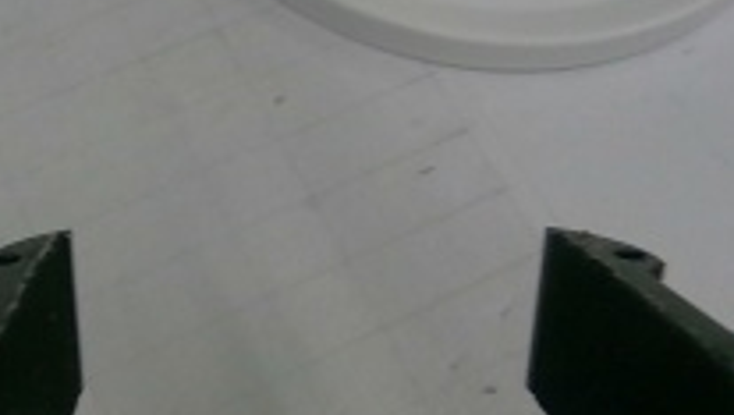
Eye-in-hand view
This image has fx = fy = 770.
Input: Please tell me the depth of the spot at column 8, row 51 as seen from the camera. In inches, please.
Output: roughly 8.2 inches
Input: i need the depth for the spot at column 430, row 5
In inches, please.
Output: roughly 8.8 inches
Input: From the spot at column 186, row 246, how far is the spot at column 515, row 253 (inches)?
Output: roughly 3.4 inches
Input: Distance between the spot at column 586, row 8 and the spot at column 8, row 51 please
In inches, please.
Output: roughly 6.4 inches
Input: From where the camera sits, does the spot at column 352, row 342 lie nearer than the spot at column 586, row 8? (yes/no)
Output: yes
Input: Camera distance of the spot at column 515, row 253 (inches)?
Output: roughly 8.3 inches
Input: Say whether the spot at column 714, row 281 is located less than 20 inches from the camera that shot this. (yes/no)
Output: yes
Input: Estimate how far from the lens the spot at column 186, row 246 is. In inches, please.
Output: roughly 7.7 inches
